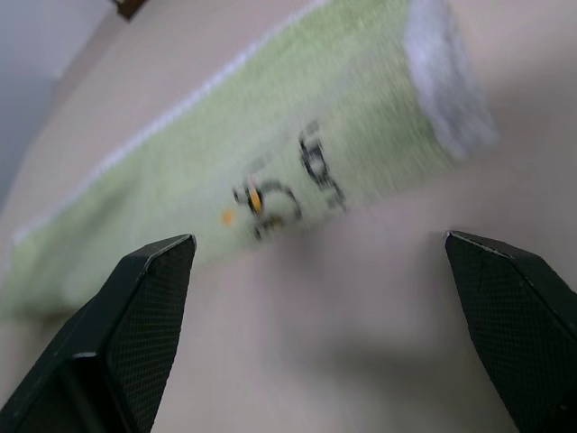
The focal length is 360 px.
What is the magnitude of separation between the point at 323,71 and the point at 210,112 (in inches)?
3.55

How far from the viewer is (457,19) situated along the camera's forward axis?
0.339 feet

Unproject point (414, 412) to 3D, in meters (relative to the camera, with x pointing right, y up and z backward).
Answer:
(0.032, -0.048, -0.086)

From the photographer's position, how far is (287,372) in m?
0.114

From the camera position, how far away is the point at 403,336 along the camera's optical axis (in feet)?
0.310

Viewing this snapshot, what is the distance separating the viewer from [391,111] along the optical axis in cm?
10.6

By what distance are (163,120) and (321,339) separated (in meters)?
0.207

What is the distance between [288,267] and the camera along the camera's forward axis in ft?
0.412

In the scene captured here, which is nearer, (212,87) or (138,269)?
(138,269)

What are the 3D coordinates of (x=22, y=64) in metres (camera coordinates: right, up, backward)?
(-0.619, 0.359, -0.832)

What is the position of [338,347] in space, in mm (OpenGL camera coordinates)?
(16, -39, -105)

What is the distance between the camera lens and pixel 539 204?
8.3 centimetres

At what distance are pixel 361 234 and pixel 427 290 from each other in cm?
2.6

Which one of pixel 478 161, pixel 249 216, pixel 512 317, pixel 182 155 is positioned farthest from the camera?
pixel 182 155

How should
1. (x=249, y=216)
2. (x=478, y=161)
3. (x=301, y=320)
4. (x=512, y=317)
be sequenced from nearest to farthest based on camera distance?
(x=512, y=317) < (x=478, y=161) < (x=301, y=320) < (x=249, y=216)

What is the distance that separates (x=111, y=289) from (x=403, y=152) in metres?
0.084

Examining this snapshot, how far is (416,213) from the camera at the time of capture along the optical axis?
10.1cm

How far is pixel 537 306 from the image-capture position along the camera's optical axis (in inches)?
2.50

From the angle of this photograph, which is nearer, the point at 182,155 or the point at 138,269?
the point at 138,269

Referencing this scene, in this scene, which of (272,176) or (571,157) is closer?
(571,157)

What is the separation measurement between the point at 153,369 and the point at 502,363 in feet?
0.234

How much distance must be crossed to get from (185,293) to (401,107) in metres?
0.081

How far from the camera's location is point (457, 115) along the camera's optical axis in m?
0.096
